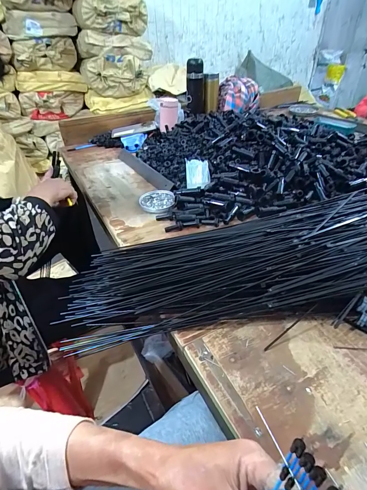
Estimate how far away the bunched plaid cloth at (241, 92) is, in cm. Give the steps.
Endpoints: (218, 94), (259, 94)
Actual size ≈ 16.9 cm
Size in the image = 259 − 218 = 41 px
Focal length ≈ 290 px
Depth = focal length × actual size ÷ size in the image = 290 × 16.9 ÷ 41 = 119.5 cm
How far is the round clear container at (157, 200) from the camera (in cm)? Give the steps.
Endpoints: (139, 204), (175, 196)
Actual size ≈ 8.8 cm
Size in the image = √((175 − 139)² + (204 − 196)²) = 37 px
Depth = focal length × actual size ÷ size in the image = 290 × 8.8 ÷ 37 = 69.0 cm
